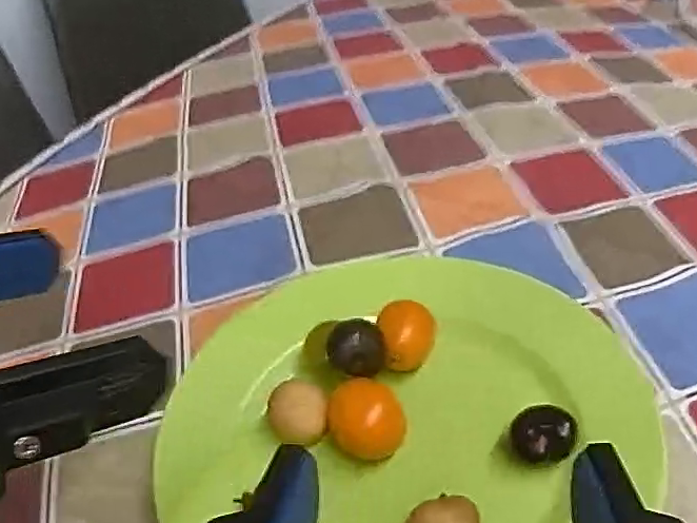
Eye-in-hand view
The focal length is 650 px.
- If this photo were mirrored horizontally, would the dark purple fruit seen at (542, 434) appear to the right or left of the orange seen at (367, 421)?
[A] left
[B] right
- A
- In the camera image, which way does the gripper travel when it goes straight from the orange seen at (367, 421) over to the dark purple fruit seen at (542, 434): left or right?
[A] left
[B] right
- B
